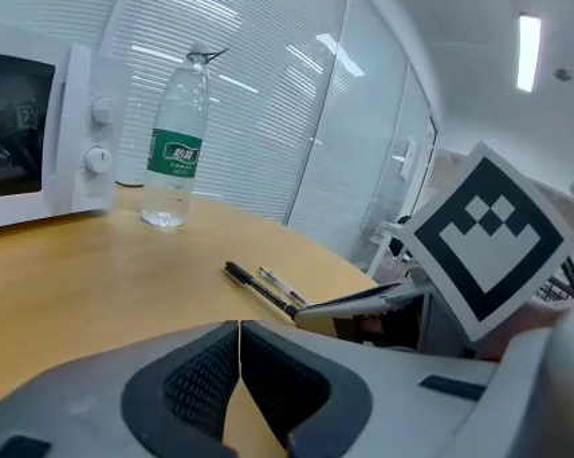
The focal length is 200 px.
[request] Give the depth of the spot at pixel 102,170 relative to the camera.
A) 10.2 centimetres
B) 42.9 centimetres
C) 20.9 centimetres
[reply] C) 20.9 centimetres
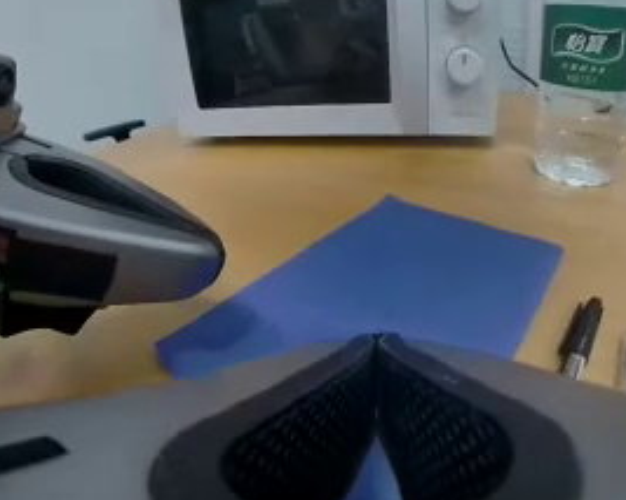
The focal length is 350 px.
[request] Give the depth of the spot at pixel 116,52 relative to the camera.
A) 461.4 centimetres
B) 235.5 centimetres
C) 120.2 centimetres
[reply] C) 120.2 centimetres
